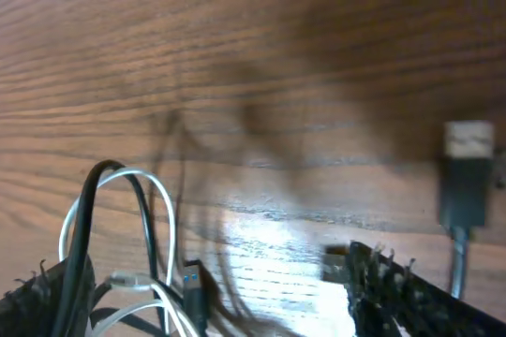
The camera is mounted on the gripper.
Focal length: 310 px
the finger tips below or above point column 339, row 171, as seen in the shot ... below
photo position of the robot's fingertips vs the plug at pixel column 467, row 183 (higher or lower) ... lower
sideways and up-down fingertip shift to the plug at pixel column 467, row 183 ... right: 99 millimeters / up: 17 millimeters
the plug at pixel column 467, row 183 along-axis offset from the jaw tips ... 32 millimeters
